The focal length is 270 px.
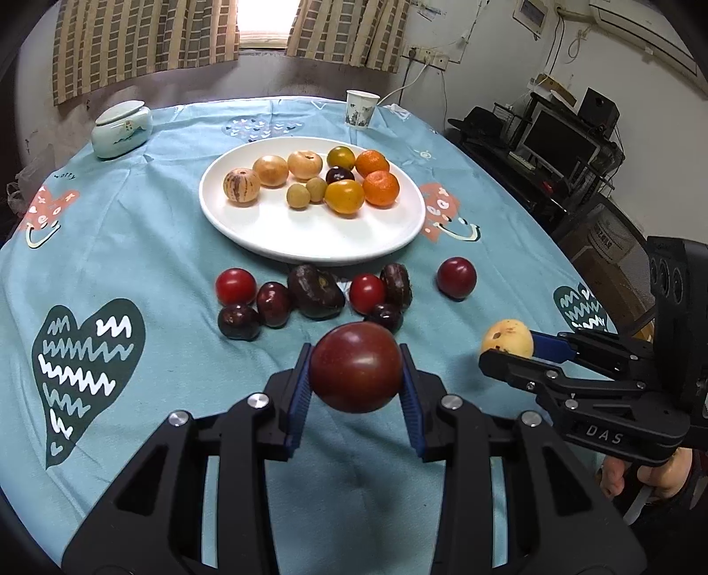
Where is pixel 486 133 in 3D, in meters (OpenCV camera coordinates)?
(0.634, -0.706, 1.055)

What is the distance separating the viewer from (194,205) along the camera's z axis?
263mm

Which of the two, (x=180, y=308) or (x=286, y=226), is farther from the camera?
(x=286, y=226)

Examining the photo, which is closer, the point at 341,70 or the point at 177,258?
the point at 177,258

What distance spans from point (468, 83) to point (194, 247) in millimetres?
1512

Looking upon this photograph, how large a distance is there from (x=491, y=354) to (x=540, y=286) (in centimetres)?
22.9

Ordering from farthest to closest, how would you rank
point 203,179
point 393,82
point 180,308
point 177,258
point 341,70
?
point 393,82, point 341,70, point 203,179, point 177,258, point 180,308

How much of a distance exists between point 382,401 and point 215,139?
49.1 cm

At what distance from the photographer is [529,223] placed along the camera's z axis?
40.4 centimetres

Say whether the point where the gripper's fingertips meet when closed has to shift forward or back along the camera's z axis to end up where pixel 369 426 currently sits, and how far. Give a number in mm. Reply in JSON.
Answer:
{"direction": "forward", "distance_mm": 32}

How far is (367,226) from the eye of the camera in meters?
0.29

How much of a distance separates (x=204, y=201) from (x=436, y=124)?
4.568 ft

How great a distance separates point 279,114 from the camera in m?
0.50

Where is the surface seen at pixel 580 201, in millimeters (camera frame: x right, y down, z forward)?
(1043, -366, 888)

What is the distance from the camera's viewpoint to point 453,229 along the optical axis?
339mm

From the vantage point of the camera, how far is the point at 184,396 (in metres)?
0.14

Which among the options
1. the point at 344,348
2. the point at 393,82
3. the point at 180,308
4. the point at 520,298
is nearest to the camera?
the point at 344,348

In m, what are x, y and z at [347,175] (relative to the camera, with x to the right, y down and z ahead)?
(-0.008, -0.127, 0.312)

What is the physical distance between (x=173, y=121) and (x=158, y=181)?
292mm

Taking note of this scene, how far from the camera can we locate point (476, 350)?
22.2 centimetres

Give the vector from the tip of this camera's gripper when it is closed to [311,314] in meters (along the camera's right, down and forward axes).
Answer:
(-0.031, -0.010, 0.068)

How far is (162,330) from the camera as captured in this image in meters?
0.17

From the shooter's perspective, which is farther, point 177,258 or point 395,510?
point 177,258

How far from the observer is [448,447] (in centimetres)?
6.3

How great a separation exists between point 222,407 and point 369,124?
61.3 cm

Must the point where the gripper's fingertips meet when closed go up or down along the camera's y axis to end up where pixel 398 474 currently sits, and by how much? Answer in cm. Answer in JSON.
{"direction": "down", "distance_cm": 9.2}

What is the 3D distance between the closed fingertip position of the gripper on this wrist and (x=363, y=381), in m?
0.04
